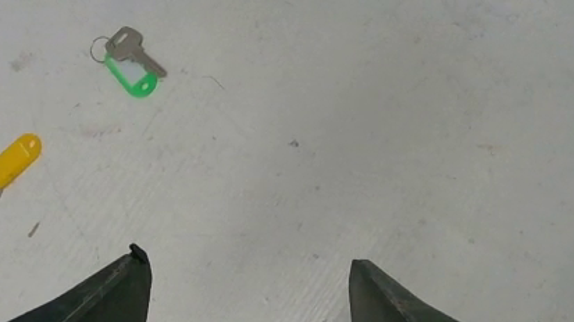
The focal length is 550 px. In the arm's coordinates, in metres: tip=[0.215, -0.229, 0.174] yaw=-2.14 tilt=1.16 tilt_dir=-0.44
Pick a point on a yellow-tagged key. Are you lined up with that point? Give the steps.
Yellow-tagged key: pixel (21, 154)
Going straight down, the gripper lands at: (337, 311)
Error right in the image ≈ -0.219 m
Error up in the image ≈ 0.108 m
Image right, in the arm's axes = (cos(yaw), sin(yaw)) = (cos(-2.14), sin(-2.14)) = (-0.539, -0.842)
Image up, in the arm's axes = (-sin(yaw), cos(yaw)) = (0.842, -0.539)
Move = error right × image right + error up × image up = -0.219 × (-0.539, -0.842) + 0.108 × (0.842, -0.539) = (0.209, 0.126) m
New position = tip + move = (0.215, -0.229) + (0.209, 0.126) = (0.424, -0.103) m
Distance to move = √(0.209² + 0.126²) = 0.244 m
Lined up (within 0.02 m)? 0.244 ≥ 0.02, so no
